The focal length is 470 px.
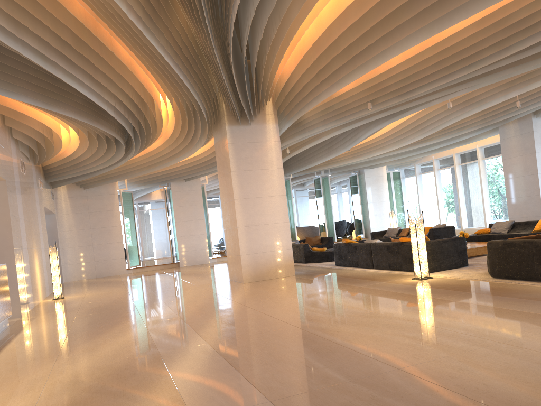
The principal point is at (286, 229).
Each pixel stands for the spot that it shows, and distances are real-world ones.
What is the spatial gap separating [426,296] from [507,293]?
0.98 m

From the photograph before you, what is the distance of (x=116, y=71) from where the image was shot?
7656 mm

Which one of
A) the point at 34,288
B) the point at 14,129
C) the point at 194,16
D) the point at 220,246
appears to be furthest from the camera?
the point at 220,246

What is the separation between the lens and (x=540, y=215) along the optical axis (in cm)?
1379

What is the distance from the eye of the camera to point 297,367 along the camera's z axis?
147 inches

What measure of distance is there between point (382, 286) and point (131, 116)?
6.12m

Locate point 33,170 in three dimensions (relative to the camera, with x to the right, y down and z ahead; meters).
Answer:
(-6.92, -1.63, 12.80)

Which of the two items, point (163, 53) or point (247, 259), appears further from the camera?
point (247, 259)

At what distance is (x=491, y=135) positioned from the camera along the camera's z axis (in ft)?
53.9

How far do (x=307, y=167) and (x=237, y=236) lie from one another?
32.2 ft

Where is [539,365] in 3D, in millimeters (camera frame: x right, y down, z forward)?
(1710, 916, 3168)

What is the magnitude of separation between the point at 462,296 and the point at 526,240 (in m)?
1.35

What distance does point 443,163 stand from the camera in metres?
21.3

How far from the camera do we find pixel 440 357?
359cm

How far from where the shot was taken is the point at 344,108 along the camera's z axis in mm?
10894

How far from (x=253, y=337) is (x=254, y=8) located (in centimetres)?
364

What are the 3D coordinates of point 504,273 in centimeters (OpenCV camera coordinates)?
(315, 62, 678)

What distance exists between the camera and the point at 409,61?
8.69 meters

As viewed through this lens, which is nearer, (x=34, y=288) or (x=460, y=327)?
(x=460, y=327)

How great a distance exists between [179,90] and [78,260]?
12.5 meters

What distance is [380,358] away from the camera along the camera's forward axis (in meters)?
3.74

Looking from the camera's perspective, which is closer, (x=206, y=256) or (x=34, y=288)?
(x=34, y=288)

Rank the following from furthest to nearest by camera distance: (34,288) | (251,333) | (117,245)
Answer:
(117,245), (34,288), (251,333)
